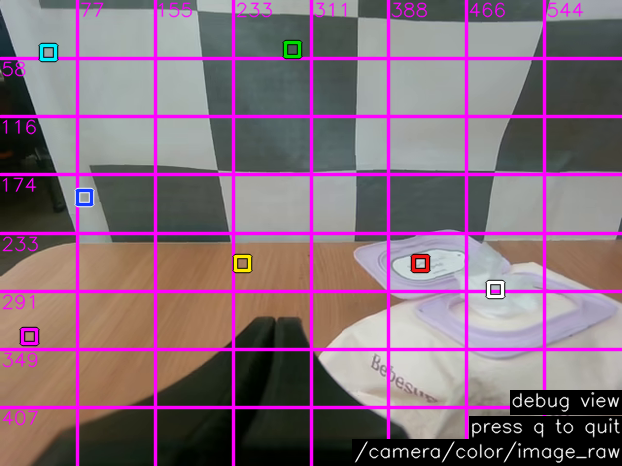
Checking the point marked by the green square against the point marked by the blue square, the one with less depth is the point marked by the green square.
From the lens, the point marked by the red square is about 28.2 centimetres away.
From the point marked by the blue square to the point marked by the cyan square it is 15.9 centimetres.
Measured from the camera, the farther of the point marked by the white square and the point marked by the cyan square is the point marked by the cyan square.
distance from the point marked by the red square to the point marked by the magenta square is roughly 33.9 centimetres
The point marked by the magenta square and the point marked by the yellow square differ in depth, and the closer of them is the point marked by the magenta square.
